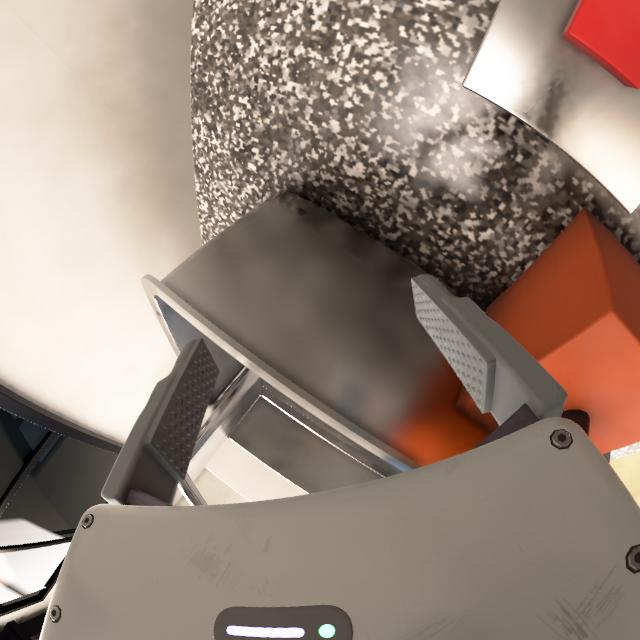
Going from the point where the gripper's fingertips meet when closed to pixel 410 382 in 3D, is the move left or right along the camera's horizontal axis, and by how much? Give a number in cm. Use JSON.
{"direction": "right", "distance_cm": 6.2}

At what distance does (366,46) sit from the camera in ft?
0.446

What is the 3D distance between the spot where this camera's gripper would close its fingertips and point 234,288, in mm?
71

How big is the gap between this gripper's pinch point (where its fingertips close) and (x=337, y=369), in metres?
0.043

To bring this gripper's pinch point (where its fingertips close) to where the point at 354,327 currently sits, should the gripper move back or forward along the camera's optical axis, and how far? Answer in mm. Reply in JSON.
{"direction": "forward", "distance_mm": 48}

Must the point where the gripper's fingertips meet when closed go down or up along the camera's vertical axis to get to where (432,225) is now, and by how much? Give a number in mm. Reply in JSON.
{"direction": "up", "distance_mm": 74}

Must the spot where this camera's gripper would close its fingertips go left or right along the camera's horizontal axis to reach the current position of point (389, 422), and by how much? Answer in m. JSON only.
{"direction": "right", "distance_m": 0.045}

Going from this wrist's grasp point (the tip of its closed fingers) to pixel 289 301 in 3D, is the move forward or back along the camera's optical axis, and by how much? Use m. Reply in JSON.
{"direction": "forward", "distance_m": 0.048}

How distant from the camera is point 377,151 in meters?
0.191

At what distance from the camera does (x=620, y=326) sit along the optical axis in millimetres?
78

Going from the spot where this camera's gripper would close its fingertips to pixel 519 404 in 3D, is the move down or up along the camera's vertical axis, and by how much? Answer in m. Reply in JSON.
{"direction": "down", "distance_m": 0.018}

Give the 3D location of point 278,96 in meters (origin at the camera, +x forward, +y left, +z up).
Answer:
(0.194, 0.032, 0.175)

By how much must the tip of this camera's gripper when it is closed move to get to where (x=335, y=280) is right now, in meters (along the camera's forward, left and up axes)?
(0.064, -0.016, 0.031)

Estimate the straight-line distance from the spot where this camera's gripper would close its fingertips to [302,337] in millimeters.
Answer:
38

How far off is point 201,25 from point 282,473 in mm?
813

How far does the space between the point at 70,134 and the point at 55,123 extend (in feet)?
0.122

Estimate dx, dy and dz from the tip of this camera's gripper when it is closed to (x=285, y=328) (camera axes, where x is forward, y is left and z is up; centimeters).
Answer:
(3.8, 1.5, -0.1)

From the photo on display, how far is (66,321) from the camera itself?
506mm

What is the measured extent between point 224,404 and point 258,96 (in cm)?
39.8

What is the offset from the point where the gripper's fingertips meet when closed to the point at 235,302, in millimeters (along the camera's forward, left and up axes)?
(40, 47, 15)
